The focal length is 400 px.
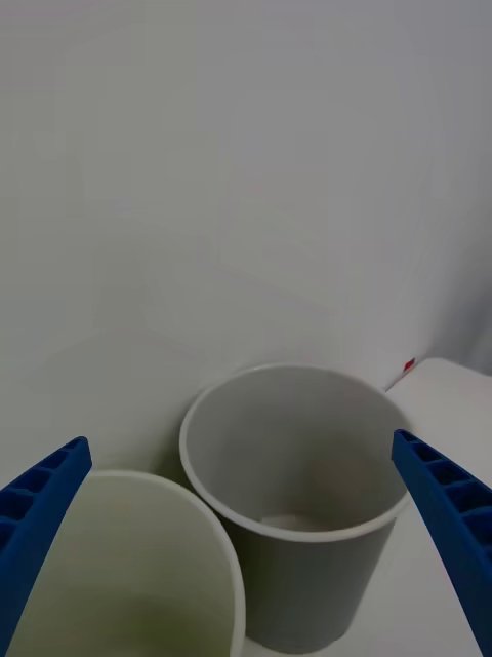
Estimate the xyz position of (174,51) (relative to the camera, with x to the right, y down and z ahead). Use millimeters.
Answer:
(-48, -190, 272)

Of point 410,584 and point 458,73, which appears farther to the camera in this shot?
point 458,73

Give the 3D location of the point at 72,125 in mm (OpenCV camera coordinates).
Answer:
(-106, -126, 245)

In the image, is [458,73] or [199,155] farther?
[458,73]

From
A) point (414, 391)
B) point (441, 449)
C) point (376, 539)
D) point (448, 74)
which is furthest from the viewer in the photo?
point (414, 391)

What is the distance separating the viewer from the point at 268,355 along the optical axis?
1.511 ft

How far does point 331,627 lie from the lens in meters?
0.38

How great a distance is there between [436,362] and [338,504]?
0.48m

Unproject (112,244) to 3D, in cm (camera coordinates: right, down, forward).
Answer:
(-9.5, -6.1, 28.8)

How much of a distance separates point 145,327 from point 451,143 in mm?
527

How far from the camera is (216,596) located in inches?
10.65

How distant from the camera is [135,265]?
1.006 ft

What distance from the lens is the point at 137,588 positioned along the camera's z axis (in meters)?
0.35

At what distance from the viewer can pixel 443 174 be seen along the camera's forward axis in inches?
23.33

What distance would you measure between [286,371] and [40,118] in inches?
12.42

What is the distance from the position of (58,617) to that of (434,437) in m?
0.56

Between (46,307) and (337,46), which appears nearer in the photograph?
(46,307)

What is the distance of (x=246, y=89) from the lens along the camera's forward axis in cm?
31.9

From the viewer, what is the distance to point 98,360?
0.31 metres

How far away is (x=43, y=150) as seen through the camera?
23.9 centimetres

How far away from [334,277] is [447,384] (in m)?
0.43

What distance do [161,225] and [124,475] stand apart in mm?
198

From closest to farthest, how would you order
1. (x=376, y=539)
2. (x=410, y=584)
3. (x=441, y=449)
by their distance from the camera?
(x=376, y=539)
(x=410, y=584)
(x=441, y=449)
